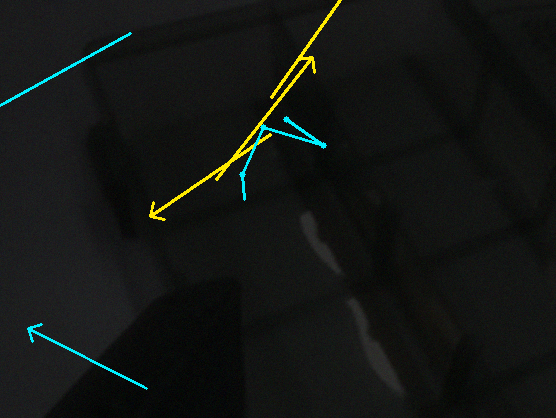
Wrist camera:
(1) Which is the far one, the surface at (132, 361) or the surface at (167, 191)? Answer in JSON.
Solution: {"estimate": "surface at (167, 191)"}
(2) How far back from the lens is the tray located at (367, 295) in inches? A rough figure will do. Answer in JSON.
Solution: {"estimate_in": 10}
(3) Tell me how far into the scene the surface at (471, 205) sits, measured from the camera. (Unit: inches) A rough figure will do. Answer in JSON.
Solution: {"estimate_in": 10}
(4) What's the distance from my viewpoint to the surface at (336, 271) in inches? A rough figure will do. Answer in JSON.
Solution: {"estimate_in": 10}
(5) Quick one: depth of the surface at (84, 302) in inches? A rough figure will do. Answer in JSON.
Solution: {"estimate_in": 10}
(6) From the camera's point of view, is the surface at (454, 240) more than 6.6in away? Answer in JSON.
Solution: {"estimate": true}
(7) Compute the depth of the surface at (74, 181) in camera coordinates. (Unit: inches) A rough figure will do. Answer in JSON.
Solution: {"estimate_in": 11}
